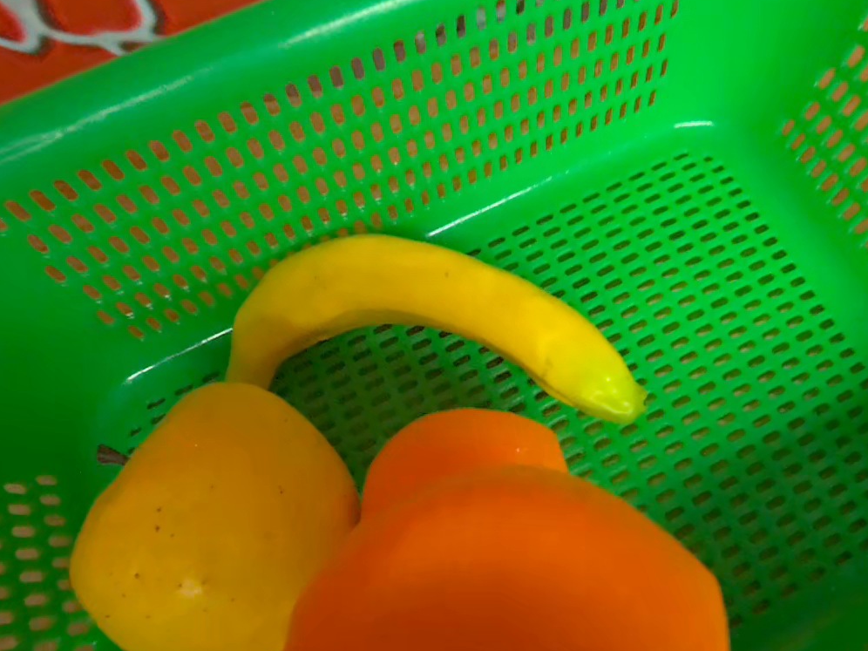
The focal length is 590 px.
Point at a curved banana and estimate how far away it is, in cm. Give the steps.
Location: (423, 295)
Endpoints: (245, 303), (606, 340)
Span in the image = sqrt((606 - 245)**2 + (340 - 303)**2) = 363 px
Physical span ~ 13.3 cm
Depth = focal length * physical span / span in the image = 590 * 13.3 / 363 = 21.6 cm
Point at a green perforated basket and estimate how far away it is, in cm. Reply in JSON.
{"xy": [271, 43], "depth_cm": 17.4}
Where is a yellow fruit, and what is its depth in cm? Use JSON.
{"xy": [208, 531], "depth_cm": 14.9}
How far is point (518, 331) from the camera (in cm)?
20.7
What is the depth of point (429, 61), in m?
0.197
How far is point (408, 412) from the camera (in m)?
0.231
